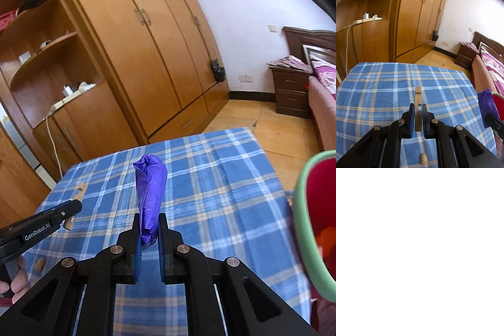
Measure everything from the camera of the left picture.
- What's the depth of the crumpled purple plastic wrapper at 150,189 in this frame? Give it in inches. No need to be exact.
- Around 5 inches
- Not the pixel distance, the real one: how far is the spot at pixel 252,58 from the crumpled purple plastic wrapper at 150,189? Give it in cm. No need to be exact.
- Around 211 centimetres
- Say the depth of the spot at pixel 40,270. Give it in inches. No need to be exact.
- Around 7 inches
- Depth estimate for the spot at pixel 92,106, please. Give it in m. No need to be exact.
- Around 0.72 metres
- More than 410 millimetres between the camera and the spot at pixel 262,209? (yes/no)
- No
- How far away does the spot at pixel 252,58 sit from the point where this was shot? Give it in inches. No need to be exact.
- Around 54 inches
